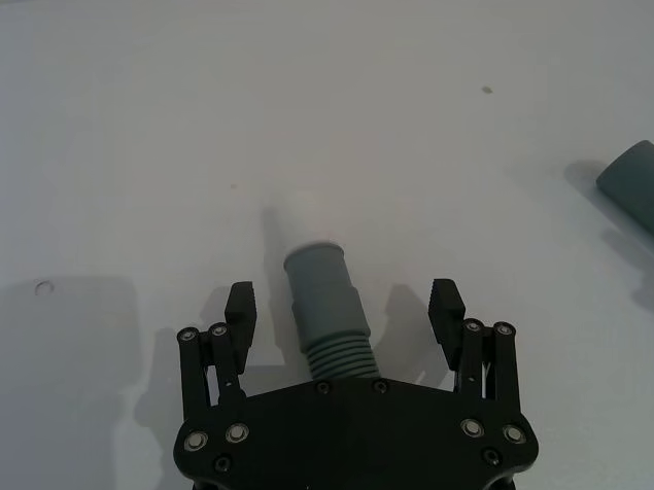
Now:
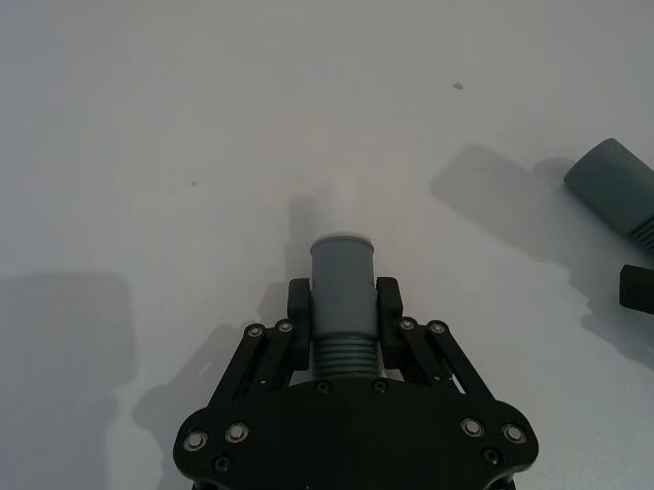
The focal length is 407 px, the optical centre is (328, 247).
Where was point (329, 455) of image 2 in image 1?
on the gripper
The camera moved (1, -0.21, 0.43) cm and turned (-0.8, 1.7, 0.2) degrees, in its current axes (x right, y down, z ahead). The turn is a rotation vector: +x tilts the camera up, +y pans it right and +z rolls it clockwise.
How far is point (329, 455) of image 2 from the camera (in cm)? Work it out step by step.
In image 1: it moves with the camera, so can't triangulate
Estimated depth: about 8.7 cm
